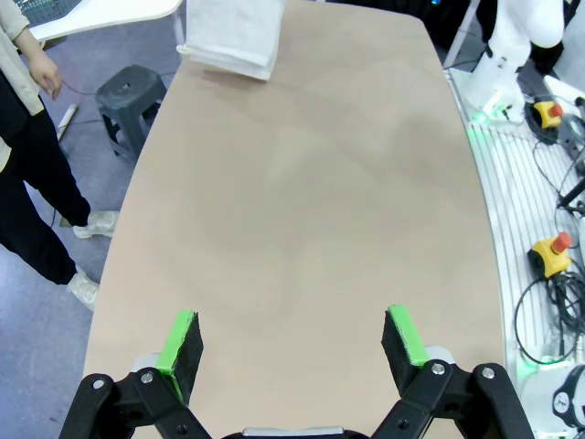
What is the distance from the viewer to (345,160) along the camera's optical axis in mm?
529

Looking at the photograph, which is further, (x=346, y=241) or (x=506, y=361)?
(x=506, y=361)

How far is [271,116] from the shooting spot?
1.860ft

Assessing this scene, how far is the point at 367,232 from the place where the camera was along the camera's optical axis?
1.548ft

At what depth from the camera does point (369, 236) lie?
47.0 centimetres

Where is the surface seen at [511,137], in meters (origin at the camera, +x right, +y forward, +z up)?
(0.631, 0.778, 0.251)

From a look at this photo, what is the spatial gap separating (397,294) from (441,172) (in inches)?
9.40

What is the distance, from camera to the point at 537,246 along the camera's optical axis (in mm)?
586

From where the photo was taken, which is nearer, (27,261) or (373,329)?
(373,329)

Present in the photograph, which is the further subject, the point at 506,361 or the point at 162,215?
the point at 506,361

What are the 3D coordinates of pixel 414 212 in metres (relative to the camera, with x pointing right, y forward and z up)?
(0.192, 0.490, 0.020)

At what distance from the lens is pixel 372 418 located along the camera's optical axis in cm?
35.8

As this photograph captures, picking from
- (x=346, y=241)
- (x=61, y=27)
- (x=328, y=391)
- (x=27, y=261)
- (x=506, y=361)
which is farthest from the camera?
(x=27, y=261)

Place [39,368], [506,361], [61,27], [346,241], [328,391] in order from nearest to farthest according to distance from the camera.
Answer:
1. [328,391]
2. [346,241]
3. [506,361]
4. [61,27]
5. [39,368]

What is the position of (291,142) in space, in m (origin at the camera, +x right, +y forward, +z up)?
(0.001, 0.541, 0.139)

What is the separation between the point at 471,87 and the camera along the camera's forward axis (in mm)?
784

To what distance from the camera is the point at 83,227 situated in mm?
1332

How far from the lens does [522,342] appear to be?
527 mm

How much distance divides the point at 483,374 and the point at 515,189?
2.625 feet

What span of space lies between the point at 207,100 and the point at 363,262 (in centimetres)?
41.0

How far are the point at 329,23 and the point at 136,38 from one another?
219.2cm

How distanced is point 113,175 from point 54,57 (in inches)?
69.71

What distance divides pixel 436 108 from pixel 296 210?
1.248ft
